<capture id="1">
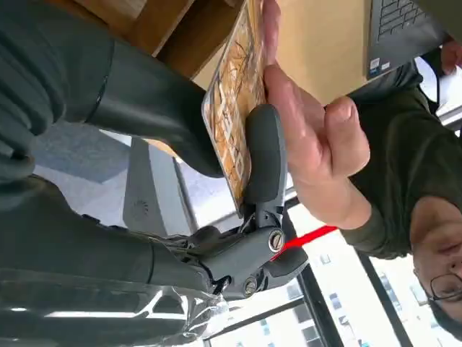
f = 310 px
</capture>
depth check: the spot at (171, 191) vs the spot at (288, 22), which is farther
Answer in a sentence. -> The spot at (171, 191) lies farther out.
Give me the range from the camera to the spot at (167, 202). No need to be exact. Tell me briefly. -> Approximately 5 feet.
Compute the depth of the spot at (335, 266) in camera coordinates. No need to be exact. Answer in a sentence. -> The depth is 10 feet.
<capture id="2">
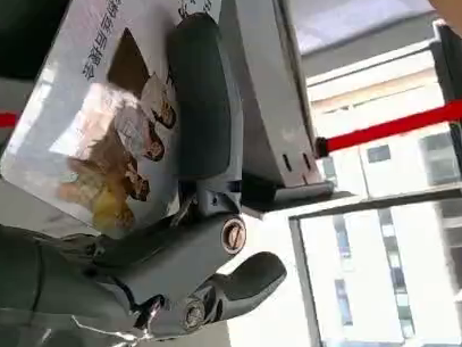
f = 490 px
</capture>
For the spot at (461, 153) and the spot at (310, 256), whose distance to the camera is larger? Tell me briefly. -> the spot at (310, 256)
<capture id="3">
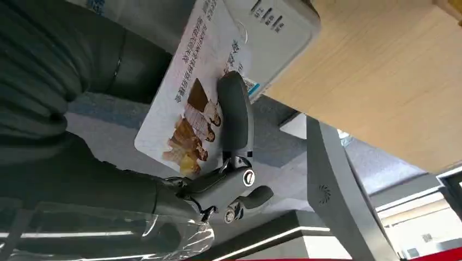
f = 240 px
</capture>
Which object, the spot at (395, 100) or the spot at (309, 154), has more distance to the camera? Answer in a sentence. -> The spot at (309, 154) is the more distant one.
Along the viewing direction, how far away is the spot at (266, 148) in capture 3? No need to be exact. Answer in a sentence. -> The spot at (266, 148) in capture 3 sits about 6 feet away.
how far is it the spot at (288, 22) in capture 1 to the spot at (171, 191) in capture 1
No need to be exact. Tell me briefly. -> Looks like 4 feet.
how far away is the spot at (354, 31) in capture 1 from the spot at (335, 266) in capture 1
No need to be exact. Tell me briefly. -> Just about 10 feet.
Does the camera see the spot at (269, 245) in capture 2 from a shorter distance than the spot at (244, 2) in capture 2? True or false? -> false
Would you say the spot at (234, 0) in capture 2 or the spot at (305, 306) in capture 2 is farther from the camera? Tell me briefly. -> The spot at (305, 306) in capture 2.
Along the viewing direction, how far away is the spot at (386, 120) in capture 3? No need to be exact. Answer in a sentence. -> It's 1 foot away.
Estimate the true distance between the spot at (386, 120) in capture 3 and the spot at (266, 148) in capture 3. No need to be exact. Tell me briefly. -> Close to 5 feet.
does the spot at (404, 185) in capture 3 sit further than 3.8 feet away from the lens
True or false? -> true
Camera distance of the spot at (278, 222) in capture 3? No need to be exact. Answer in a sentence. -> It's roughly 10 feet from the lens.
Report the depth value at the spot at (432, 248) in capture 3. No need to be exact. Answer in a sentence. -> It's 9 feet away.
